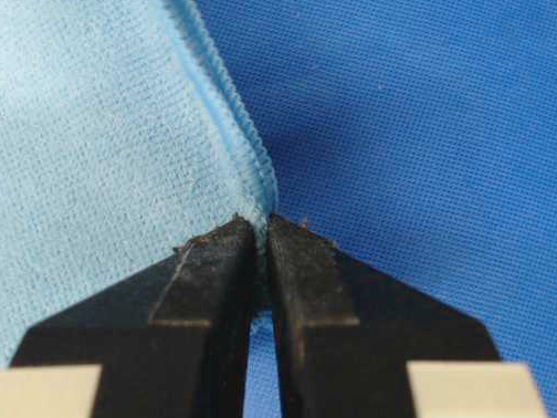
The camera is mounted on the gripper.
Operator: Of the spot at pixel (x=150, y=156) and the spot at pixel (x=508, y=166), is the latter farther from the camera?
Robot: Yes
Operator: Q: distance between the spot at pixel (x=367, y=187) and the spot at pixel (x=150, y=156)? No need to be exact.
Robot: Roughly 7 centimetres
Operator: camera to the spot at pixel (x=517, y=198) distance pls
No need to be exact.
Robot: Roughly 22 centimetres
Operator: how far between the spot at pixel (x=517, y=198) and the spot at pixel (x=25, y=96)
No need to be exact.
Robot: Roughly 14 centimetres
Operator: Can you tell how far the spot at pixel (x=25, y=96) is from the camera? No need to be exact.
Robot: Roughly 19 centimetres
